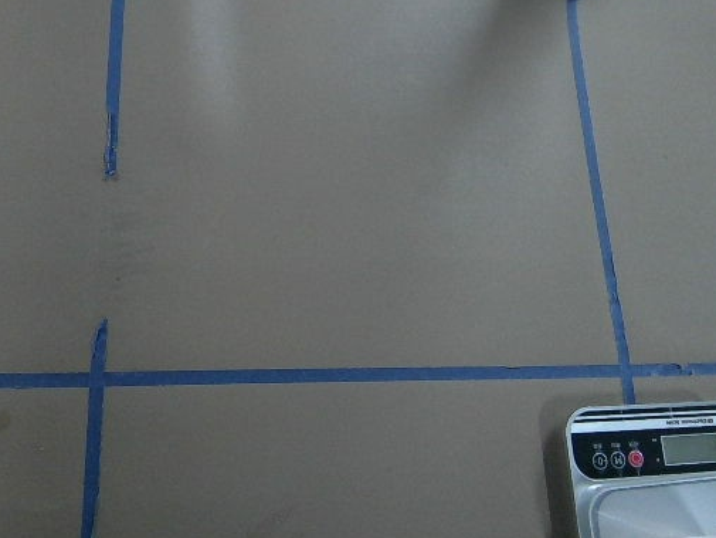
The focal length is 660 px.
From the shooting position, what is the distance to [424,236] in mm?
523

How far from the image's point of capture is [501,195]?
0.548m

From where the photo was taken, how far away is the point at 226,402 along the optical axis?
0.457 meters

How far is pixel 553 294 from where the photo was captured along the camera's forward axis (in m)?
0.537

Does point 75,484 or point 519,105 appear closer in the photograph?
point 75,484

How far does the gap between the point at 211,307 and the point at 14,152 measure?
181 millimetres

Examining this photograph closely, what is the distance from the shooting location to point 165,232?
0.476 m

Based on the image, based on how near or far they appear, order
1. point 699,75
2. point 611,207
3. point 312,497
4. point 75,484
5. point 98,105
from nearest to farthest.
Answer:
point 75,484
point 312,497
point 98,105
point 611,207
point 699,75

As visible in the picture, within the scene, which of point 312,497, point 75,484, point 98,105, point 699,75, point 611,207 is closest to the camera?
point 75,484

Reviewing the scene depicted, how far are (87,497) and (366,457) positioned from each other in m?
0.189

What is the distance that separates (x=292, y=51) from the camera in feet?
1.760

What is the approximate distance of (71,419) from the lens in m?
0.432

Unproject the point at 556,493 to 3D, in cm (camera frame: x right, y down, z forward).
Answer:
(14.7, 16.6, 49.6)

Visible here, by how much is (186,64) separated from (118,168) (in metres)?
0.101

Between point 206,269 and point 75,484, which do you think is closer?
point 75,484

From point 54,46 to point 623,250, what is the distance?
483 millimetres

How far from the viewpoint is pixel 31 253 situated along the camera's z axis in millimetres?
451

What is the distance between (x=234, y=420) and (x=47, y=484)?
0.412ft

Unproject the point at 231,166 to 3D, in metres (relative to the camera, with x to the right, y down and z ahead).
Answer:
(-0.097, -0.078, 0.500)

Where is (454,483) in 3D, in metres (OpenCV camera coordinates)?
(0.069, 0.155, 0.481)

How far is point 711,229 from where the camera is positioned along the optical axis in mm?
587

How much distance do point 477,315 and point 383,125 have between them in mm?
170

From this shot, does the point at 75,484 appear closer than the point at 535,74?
Yes
